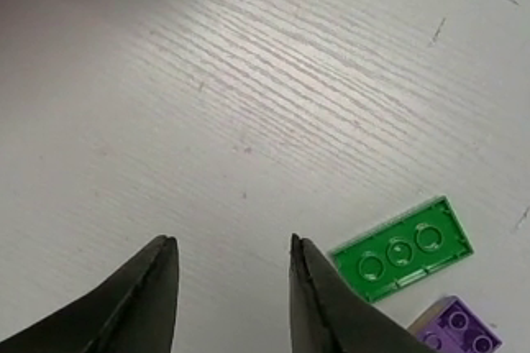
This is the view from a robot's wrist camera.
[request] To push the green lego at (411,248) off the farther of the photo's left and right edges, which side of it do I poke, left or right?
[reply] right
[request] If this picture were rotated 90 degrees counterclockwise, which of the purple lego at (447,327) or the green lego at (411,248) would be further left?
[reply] the green lego
